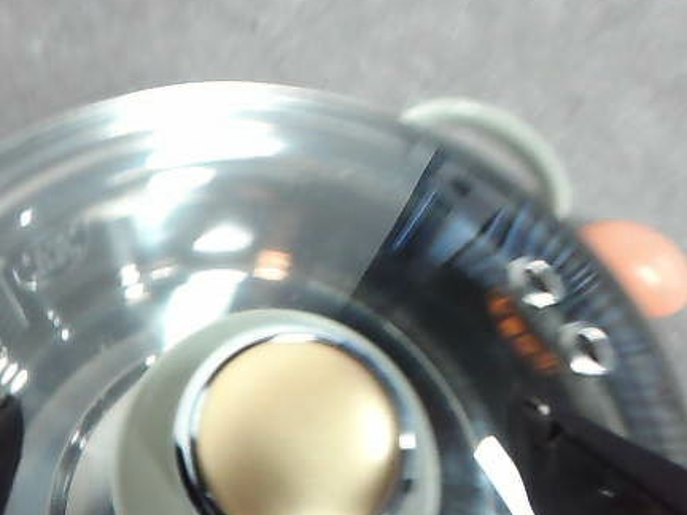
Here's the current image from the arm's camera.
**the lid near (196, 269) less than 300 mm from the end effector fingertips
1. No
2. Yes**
2. Yes

